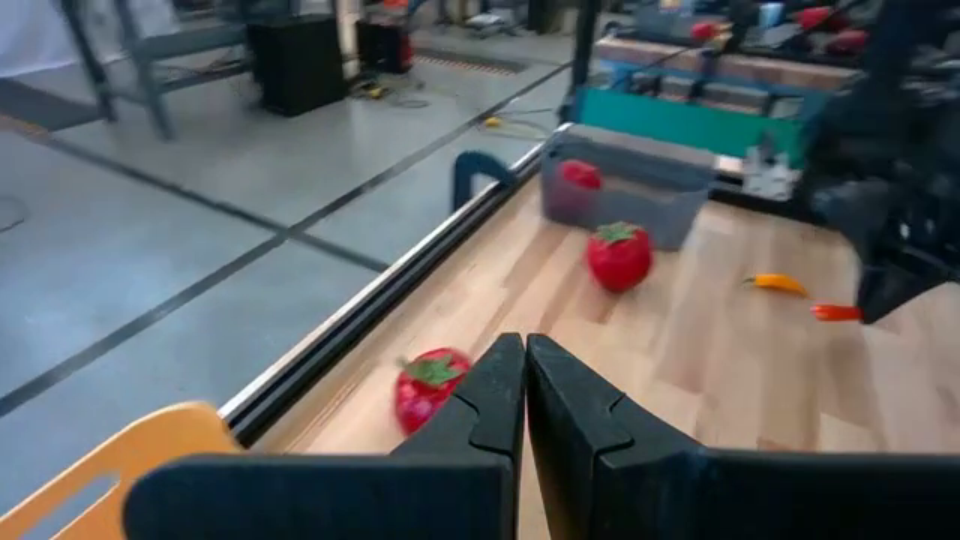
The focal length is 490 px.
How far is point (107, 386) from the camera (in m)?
1.460
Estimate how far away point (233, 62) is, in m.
3.570
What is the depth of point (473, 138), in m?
3.265
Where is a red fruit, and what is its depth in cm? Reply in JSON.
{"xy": [618, 246], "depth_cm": 46.8}
